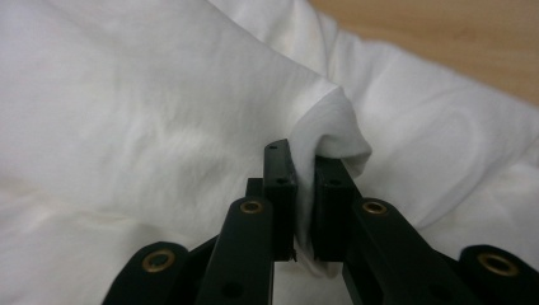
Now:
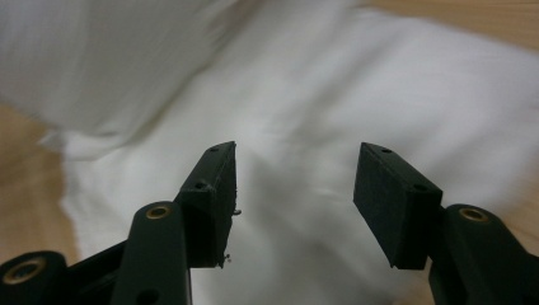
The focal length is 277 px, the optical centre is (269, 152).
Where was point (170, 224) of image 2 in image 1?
on the gripper
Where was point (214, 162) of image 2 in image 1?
on the gripper
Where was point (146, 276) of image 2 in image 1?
on the gripper
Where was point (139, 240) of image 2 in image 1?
on the gripper
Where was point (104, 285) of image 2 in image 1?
on the gripper
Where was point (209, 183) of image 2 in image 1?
on the gripper
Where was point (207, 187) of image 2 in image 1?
on the gripper
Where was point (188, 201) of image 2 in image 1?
on the gripper
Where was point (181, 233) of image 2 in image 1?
on the gripper
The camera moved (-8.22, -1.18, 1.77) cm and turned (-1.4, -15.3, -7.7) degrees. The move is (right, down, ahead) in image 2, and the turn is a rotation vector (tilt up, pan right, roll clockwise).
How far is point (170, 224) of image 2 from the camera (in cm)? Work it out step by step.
Match in image 1: it moves with the camera, so can't triangulate
Depth ~ 6.5 cm
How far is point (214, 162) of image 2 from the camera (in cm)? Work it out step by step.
Match in image 1: it moves with the camera, so can't triangulate
Depth ~ 8.9 cm
